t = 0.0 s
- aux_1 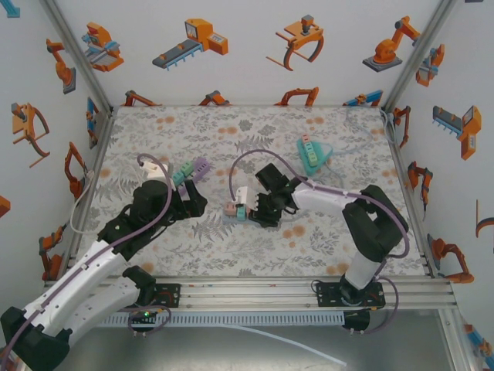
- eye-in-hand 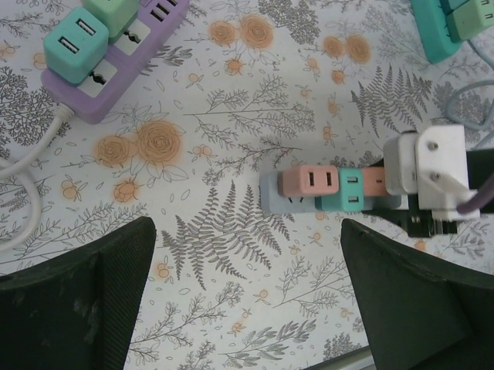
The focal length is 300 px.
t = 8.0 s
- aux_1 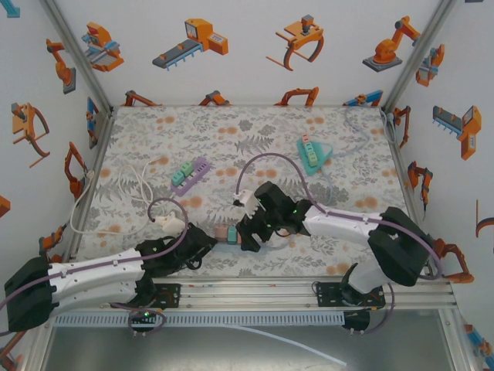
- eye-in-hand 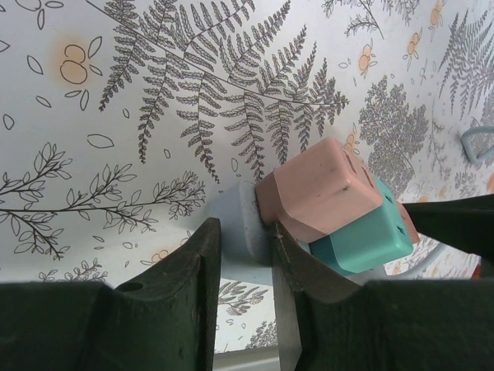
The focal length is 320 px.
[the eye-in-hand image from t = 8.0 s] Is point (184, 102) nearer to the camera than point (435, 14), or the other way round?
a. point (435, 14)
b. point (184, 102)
b. point (184, 102)
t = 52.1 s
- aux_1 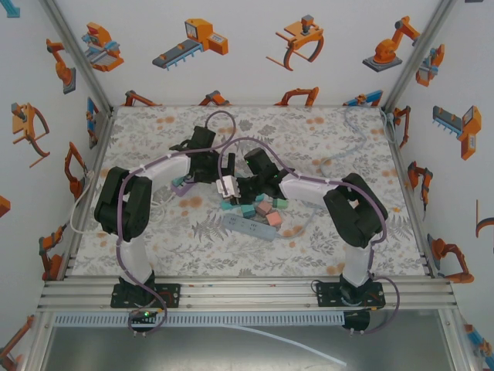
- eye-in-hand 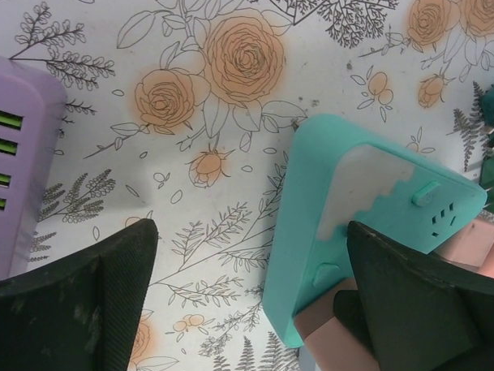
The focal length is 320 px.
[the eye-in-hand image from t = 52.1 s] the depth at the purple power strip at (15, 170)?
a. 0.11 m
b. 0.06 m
a. 0.11 m
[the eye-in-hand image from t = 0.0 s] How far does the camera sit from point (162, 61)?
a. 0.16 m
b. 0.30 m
b. 0.30 m
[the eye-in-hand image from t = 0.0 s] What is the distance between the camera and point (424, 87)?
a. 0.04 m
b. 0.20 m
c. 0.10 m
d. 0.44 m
d. 0.44 m
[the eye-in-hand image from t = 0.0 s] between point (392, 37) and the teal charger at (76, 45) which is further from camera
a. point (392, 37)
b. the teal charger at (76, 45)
a. point (392, 37)
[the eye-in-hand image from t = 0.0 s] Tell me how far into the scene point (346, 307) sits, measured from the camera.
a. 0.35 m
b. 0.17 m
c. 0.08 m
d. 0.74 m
a. 0.35 m
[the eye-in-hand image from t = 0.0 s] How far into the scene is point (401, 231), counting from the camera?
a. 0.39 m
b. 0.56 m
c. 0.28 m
a. 0.39 m
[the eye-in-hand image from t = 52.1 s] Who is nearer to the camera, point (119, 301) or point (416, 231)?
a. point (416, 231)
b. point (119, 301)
b. point (119, 301)
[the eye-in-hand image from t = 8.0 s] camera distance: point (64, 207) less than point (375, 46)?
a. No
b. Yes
b. Yes
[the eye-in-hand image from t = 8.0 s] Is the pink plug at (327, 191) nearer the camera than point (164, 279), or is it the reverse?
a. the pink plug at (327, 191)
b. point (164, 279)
b. point (164, 279)
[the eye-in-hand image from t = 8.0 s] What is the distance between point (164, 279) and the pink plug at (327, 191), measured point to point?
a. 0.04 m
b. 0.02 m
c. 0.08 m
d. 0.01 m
c. 0.08 m
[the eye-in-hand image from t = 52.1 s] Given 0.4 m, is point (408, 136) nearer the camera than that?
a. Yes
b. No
a. Yes
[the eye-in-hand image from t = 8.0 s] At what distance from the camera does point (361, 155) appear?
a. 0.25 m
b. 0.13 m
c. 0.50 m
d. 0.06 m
a. 0.25 m
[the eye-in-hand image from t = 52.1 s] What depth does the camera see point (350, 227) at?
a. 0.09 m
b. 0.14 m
b. 0.14 m
